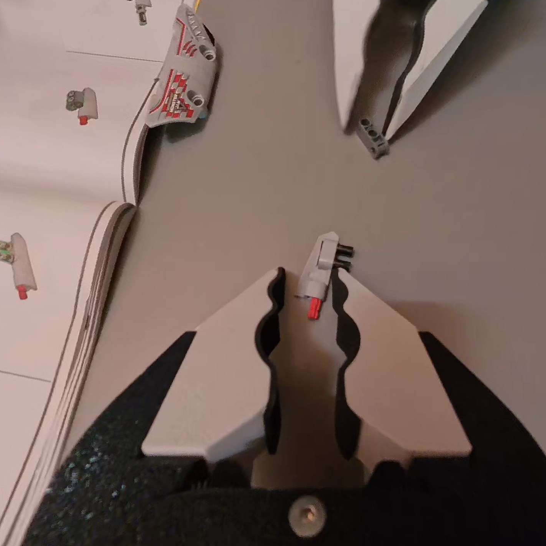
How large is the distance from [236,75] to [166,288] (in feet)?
0.446

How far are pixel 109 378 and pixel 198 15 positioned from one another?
225 mm

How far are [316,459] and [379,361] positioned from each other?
7.3 centimetres

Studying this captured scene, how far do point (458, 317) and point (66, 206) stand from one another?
0.197 m

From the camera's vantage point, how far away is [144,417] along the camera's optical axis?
0.232 feet

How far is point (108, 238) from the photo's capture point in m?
0.158

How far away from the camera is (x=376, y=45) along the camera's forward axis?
201 millimetres

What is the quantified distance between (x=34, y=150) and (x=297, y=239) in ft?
0.457

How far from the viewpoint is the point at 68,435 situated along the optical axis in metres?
0.141

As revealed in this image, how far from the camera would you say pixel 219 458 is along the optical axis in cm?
6.1

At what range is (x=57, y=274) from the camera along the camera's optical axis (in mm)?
154

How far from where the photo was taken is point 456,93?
0.184m

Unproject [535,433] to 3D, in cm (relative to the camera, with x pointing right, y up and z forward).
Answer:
(11.8, -7.2, 11.8)

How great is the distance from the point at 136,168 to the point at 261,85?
8.9 cm

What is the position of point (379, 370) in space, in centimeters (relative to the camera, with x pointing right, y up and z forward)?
(2.9, -2.7, 7.7)

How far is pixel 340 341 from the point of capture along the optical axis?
0.352 ft

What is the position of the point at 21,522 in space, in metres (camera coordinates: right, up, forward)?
(-0.101, -0.102, 0.128)

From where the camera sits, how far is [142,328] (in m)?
0.154
